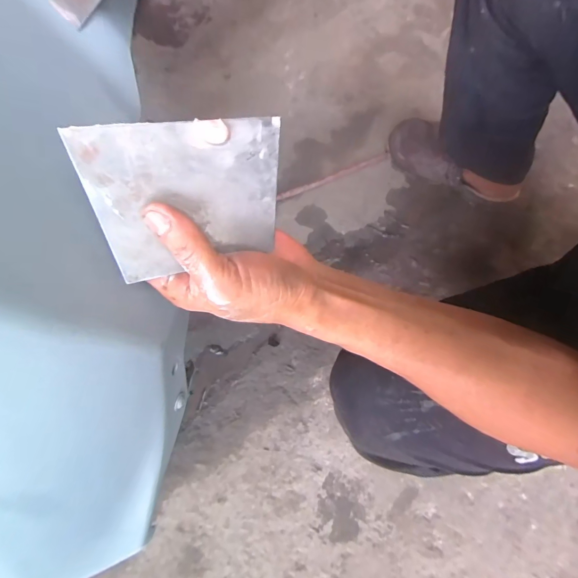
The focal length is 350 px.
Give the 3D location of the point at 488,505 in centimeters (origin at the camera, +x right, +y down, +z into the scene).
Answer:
(30.3, 32.8, 53.4)

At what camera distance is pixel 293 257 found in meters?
0.263

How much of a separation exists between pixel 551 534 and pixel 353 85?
891 mm

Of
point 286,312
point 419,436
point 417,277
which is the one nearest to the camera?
point 286,312

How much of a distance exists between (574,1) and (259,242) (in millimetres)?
373

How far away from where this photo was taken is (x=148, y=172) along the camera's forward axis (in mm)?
204

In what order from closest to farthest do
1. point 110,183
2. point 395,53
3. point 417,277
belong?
1. point 110,183
2. point 417,277
3. point 395,53

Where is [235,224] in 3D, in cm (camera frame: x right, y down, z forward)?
(-3.7, -4.4, 24.1)

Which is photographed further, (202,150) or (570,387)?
(570,387)

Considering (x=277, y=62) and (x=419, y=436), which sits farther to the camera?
(x=277, y=62)

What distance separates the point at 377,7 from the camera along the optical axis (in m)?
0.814

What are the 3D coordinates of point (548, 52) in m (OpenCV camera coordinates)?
(0.277, -0.253, 0.376)

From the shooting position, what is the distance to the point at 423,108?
2.503 ft

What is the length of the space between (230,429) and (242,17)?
0.873m

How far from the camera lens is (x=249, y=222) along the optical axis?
246 millimetres

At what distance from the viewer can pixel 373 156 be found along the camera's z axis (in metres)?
0.729

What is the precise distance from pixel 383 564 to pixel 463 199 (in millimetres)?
649

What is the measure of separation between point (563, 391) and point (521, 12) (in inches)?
14.58

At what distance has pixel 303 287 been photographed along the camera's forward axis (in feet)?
0.794

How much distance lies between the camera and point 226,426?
0.604 metres

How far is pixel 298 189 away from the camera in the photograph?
0.701 m

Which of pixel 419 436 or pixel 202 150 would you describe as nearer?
pixel 202 150

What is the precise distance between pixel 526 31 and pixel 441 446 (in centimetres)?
43.4
